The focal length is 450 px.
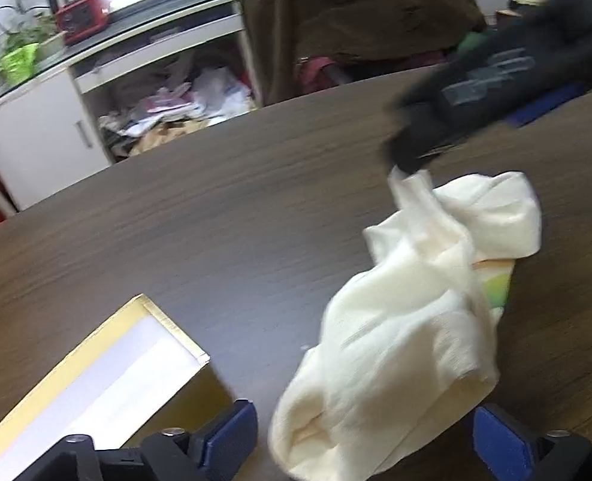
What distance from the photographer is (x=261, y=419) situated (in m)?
0.247

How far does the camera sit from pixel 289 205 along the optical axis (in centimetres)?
40.3

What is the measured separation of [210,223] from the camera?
1.354 ft

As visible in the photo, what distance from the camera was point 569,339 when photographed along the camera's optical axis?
233mm

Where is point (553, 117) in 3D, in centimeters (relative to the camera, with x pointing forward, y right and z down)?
(44.5, 28.8, -15.4)

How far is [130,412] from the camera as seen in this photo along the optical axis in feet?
0.731

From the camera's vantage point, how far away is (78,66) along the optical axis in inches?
54.80

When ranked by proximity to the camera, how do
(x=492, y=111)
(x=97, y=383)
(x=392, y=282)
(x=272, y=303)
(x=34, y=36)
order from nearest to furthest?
(x=492, y=111) < (x=392, y=282) < (x=97, y=383) < (x=272, y=303) < (x=34, y=36)

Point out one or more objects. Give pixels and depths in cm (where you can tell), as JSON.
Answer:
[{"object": "shopping bag", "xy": [411, 320]}, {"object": "table", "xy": [184, 236], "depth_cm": 40.7}]

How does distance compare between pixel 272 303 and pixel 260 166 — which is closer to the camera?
pixel 272 303

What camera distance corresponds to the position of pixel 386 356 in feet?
0.531

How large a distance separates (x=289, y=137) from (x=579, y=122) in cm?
33.7

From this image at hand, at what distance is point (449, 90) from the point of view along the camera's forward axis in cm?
13.6

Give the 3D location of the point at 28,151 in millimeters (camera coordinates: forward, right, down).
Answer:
(1470, -1024, -369)

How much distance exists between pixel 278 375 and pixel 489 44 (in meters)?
0.217

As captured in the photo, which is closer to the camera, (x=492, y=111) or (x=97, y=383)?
(x=492, y=111)

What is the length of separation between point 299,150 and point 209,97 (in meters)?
1.295

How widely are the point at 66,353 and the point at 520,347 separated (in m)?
0.341
